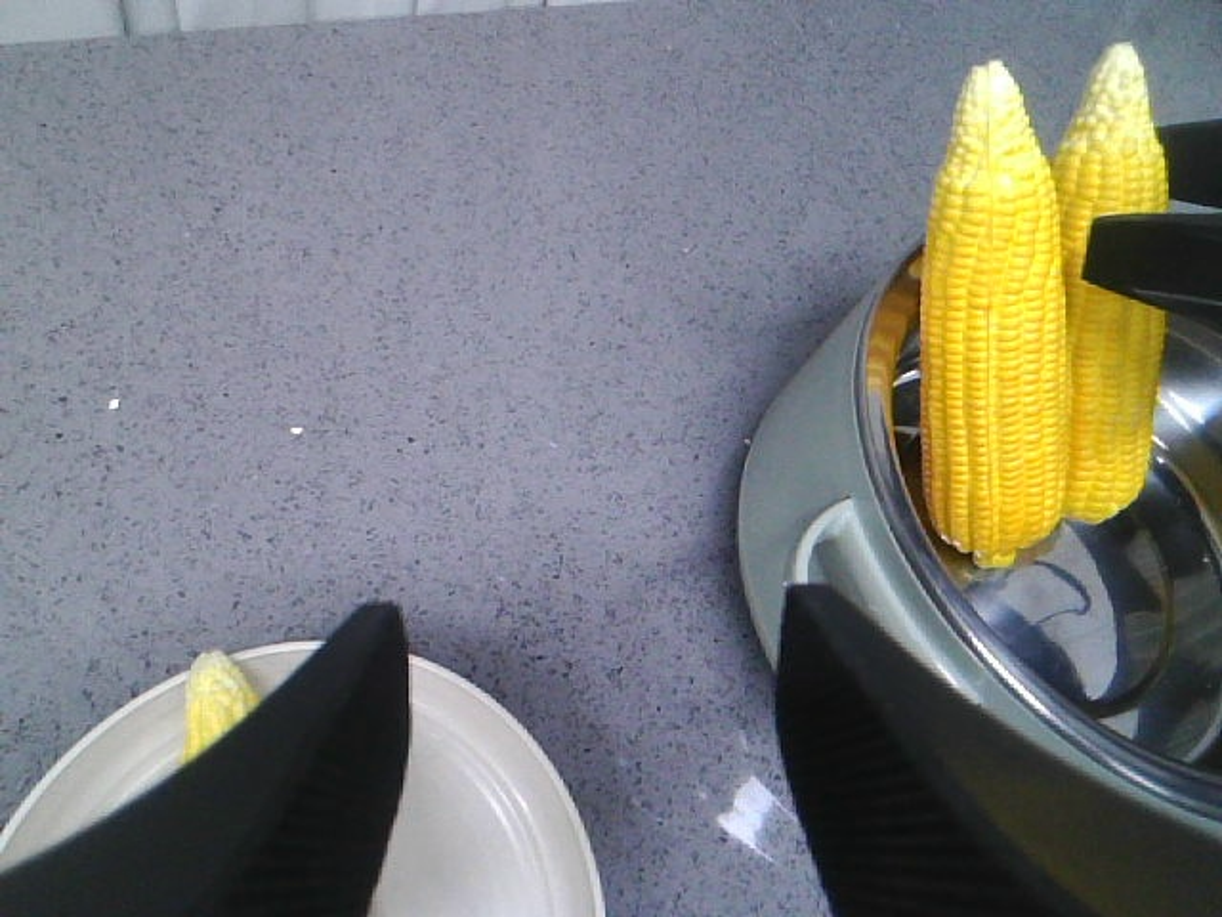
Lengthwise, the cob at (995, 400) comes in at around 186 mm.
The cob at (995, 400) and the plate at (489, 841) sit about 237 mm from each other.
